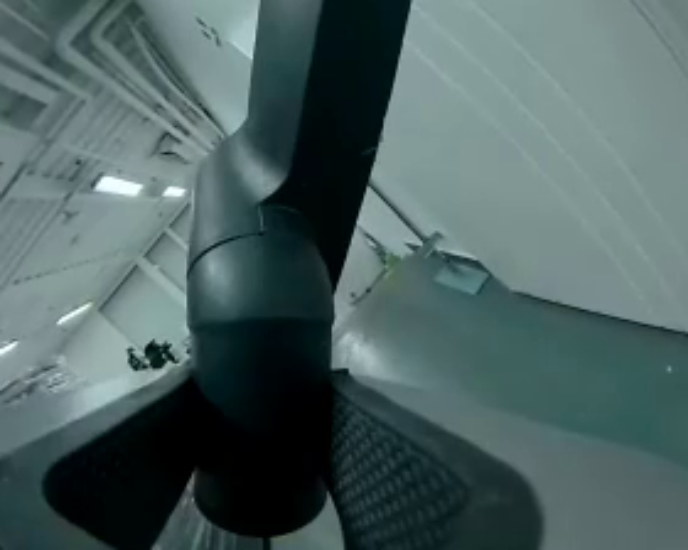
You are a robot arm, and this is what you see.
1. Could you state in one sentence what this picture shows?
The picture shows a large dark object with a cylindrical section between two gripper fingers, in a tilted view of an indoor space with ceiling lights and pipes.
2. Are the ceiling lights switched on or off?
Switched on.
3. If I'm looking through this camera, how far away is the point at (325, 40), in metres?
The distance from the camera to the point at (325, 40) is 0.08 metres.
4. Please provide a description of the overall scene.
A large, dark object with a rounded, cylindrical section and an angled upper part dominates the centre of the view, with two dark gripper fingers at the bottom, one of which has a visibly textured pad. Behind it is an indoor space with pale walls and a ceiling carrying pipes and bright lights, seen at a tilt. A smooth grey-green surface lies to the right, and the whole image has a cool greenish tint.
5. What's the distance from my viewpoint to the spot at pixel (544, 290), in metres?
The camera is separated from the spot at pixel (544, 290) by 1.06 metres.
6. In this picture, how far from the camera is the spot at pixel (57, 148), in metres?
The range from the camera to the spot at pixel (57, 148) is 2.08 metres.
